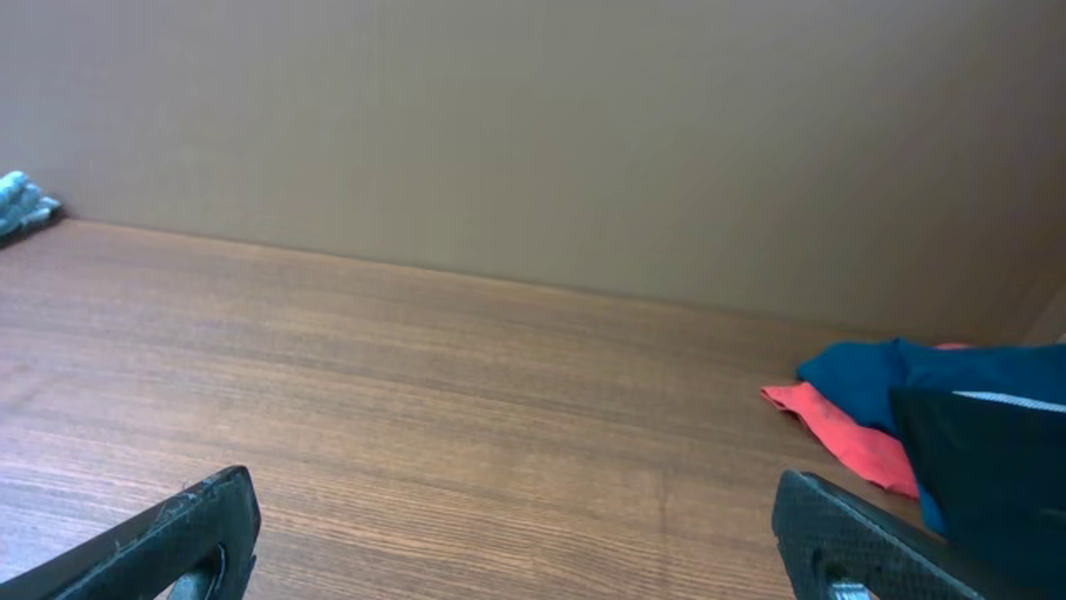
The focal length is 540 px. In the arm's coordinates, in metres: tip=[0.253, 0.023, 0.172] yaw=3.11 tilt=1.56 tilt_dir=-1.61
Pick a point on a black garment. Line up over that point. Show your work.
Black garment: pixel (986, 447)
Going straight down, the gripper lands: below the picture
Error right in the picture ~ 0.313 m
Error up in the picture ~ 0.203 m
Picture right, in the arm's axes = (cos(yaw), sin(yaw)) = (cos(3.11), sin(3.11)) = (-1.000, 0.032)
Picture up, in the arm's axes = (-sin(yaw), cos(yaw)) = (-0.032, -1.000)
Move = error right * picture right + error up * picture up = 0.313 * (-1.000, 0.032) + 0.203 * (-0.032, -1.000) = (-0.319, -0.193) m
New position = tip + move = (0.253, 0.023) + (-0.319, -0.193) = (-0.066, -0.170) m
Length of the move = sqrt((-0.319)**2 + (-0.193)**2) = 0.373 m
Lined up before the move (within 0.02 m)? 0.373 >= 0.02, so no
